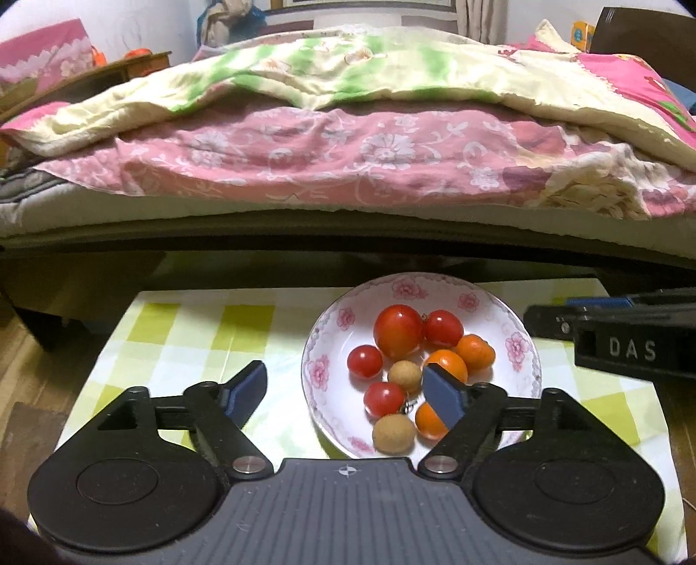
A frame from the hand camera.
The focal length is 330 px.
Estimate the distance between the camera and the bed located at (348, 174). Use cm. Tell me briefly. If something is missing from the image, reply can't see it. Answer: Estimated at 22.5 centimeters.
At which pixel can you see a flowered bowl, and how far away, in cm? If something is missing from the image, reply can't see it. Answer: (519, 347), 23.5 centimeters
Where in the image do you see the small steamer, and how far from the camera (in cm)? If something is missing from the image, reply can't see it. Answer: can't see it
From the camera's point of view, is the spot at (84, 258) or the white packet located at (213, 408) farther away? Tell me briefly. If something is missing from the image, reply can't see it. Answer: can't see it
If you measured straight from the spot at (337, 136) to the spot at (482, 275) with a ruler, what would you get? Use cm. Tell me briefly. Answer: 19.1 centimeters
